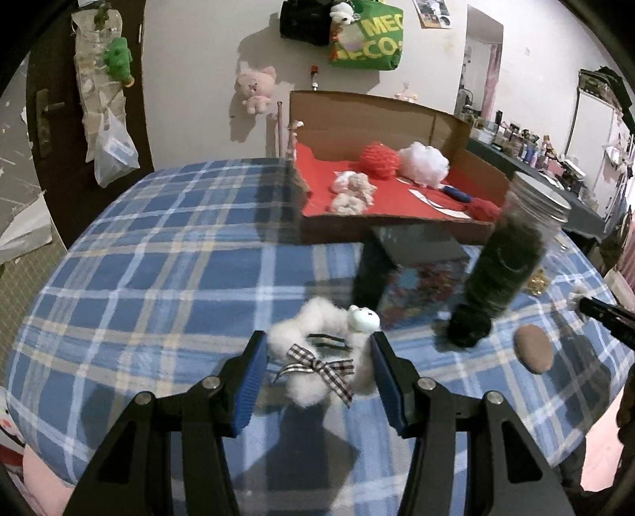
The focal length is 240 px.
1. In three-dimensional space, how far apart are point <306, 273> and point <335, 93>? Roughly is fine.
34cm
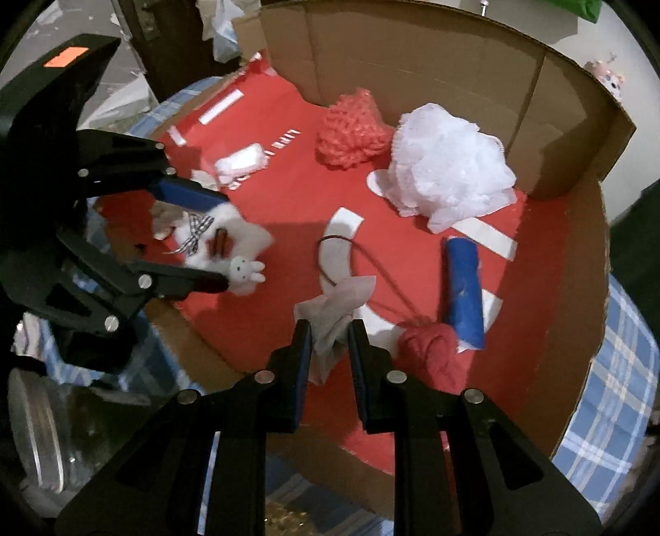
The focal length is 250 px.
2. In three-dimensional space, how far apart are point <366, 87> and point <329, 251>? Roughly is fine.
17cm
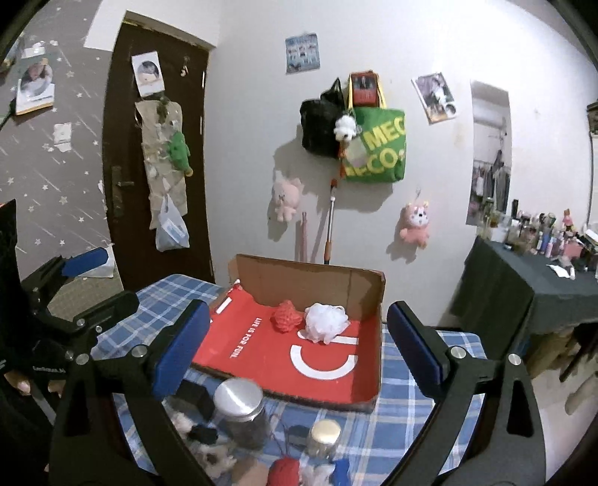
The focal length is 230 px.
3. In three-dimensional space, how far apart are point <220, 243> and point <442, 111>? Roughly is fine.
177cm
